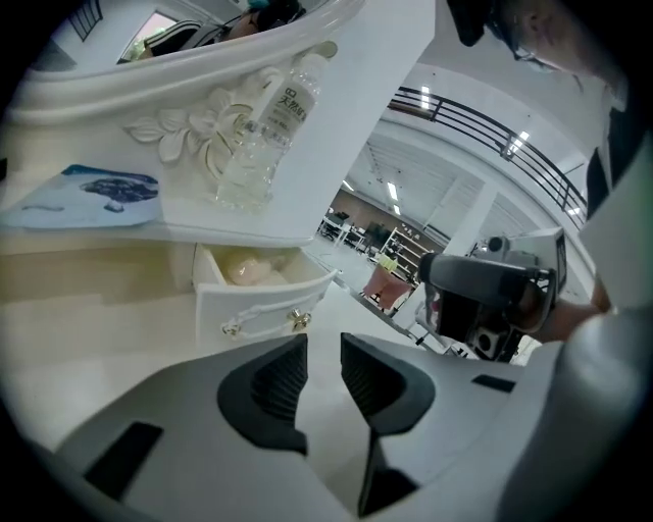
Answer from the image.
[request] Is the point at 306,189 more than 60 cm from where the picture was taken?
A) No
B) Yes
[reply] A) No
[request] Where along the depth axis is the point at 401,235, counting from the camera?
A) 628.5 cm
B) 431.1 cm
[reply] B) 431.1 cm
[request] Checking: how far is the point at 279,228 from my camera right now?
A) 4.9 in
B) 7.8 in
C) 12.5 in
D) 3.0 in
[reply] B) 7.8 in
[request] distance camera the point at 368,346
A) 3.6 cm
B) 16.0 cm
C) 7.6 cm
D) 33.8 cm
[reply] C) 7.6 cm
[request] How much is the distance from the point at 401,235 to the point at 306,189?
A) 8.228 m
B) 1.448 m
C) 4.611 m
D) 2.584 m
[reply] C) 4.611 m
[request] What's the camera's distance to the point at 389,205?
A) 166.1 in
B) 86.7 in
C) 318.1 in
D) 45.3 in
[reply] A) 166.1 in
